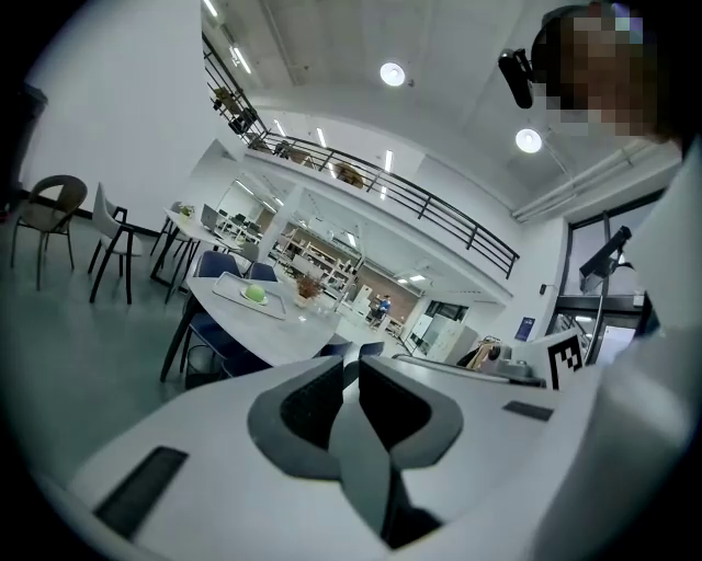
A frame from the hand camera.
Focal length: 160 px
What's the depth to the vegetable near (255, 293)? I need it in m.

0.753m

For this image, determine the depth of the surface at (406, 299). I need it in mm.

6351mm

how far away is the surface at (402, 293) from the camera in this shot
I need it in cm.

639.3cm

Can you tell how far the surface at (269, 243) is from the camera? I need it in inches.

131.9in

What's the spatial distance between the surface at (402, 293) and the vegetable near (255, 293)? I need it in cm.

619.1cm

